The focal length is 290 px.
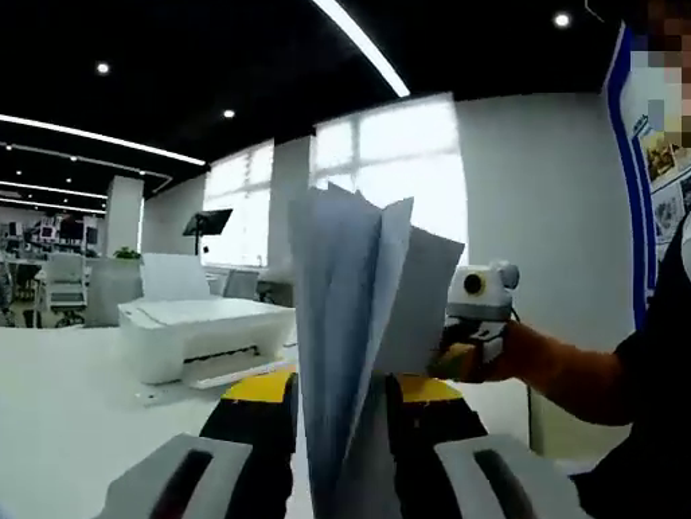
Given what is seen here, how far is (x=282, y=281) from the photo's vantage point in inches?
109.23

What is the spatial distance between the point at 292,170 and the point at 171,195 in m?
3.569

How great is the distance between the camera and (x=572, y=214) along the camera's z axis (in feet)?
6.002

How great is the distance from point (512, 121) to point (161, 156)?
5433 mm

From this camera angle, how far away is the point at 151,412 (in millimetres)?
347

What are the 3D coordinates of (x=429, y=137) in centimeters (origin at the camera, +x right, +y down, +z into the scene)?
(84.2, -119.1, 253.2)

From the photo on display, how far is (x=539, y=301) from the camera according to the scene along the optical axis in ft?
6.435

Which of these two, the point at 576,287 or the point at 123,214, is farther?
the point at 123,214

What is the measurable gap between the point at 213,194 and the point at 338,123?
2.524 m

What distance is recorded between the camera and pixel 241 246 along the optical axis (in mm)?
3836

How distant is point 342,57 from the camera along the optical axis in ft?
7.447

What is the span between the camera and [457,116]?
237.7 cm

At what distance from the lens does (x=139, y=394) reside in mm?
390

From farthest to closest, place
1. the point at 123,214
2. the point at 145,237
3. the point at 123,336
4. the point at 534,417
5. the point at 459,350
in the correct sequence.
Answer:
the point at 145,237 → the point at 123,214 → the point at 534,417 → the point at 123,336 → the point at 459,350

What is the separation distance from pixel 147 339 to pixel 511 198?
2586 millimetres

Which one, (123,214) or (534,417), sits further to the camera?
(123,214)

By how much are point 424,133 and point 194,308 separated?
2648 mm

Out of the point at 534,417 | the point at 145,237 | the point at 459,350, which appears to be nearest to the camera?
the point at 459,350

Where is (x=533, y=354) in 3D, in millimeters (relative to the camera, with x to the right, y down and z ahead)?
(236, 122, 285)

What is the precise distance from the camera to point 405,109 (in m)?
2.666

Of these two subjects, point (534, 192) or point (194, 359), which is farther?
point (534, 192)

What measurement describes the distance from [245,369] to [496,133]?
105.89 inches

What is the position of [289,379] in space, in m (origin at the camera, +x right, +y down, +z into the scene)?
(-0.021, 0.047, 0.101)
